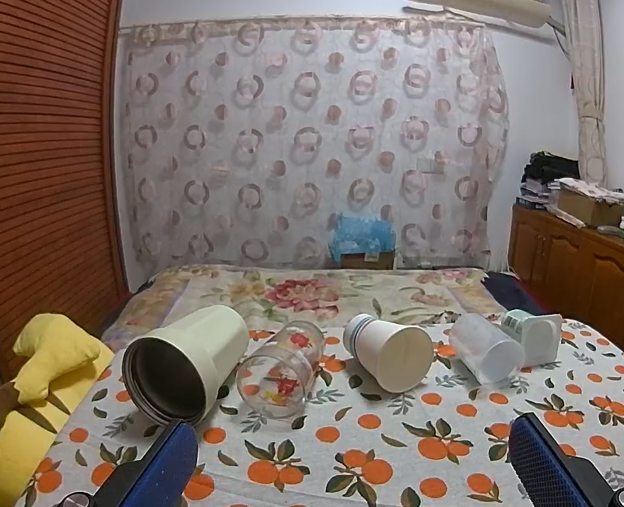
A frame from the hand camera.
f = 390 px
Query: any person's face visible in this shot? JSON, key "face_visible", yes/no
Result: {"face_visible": "no"}
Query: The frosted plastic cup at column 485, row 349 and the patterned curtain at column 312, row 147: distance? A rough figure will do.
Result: It comes to 1985 millimetres.
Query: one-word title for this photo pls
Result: Cups
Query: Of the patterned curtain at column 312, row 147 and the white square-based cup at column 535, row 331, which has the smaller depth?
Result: Should be the white square-based cup.
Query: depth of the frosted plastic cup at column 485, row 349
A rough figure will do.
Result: Around 351 millimetres.
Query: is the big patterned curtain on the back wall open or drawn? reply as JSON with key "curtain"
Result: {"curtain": "drawn"}
